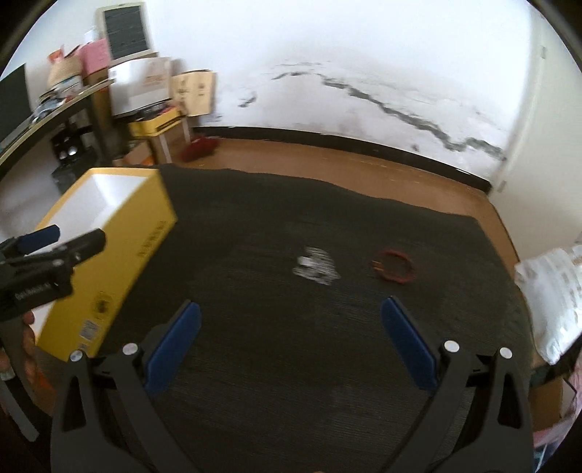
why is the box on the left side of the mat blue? it's actually yellow with a white inside
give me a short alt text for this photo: a robot gripper's view of a dark work surface with two small items and a yellow box.
Given 20 cm, is the spot at pixel [220, 242] nearer the camera than that? No.
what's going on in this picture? black grippers are reaching over a dark mat with a small white crumpled-looking thing and a reddish ring on it, with a yellow box on the left and clutter around the edges.
